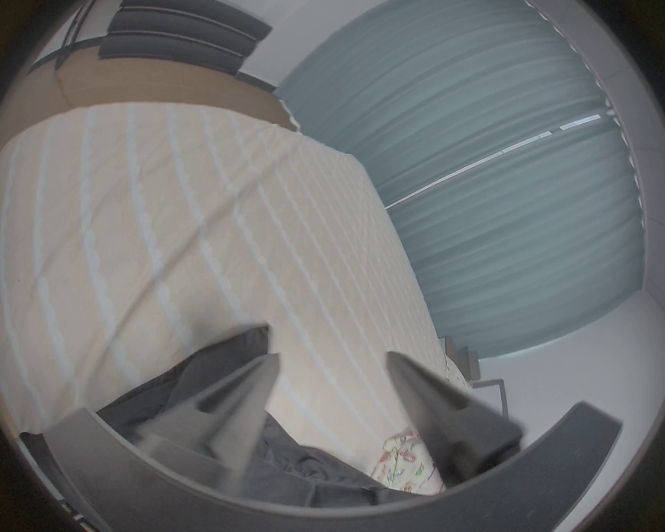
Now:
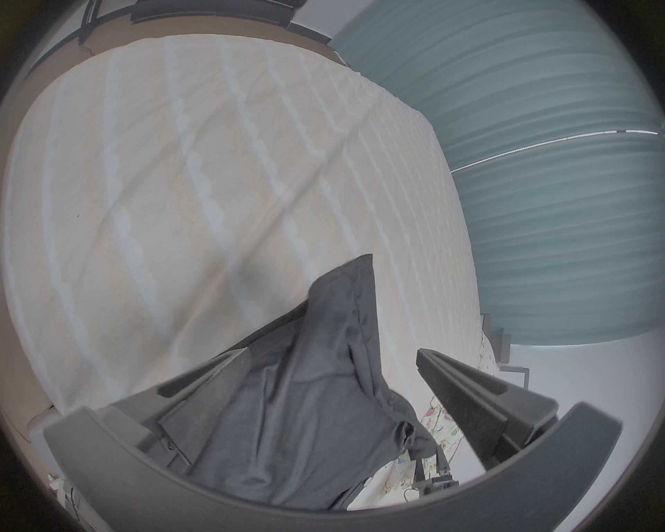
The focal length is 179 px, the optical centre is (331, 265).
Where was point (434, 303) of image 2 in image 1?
[363, 346]
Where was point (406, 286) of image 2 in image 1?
[315, 336]
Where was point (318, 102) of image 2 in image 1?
[214, 162]
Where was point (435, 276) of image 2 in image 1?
[362, 317]
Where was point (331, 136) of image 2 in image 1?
[220, 196]
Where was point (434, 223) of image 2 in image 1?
[358, 263]
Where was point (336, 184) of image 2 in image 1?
[218, 244]
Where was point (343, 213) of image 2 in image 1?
[223, 273]
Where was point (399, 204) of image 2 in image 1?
[304, 253]
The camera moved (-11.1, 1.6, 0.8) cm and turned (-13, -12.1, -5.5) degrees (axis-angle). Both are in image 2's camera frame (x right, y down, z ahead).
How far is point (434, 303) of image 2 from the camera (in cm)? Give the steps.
In image 1: (363, 346)
Lens distortion: too large to triangulate
Depth ≈ 41.6 cm
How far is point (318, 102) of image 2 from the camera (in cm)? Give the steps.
In image 1: (214, 162)
Lens distortion: too large to triangulate
Depth ≈ 23.1 cm
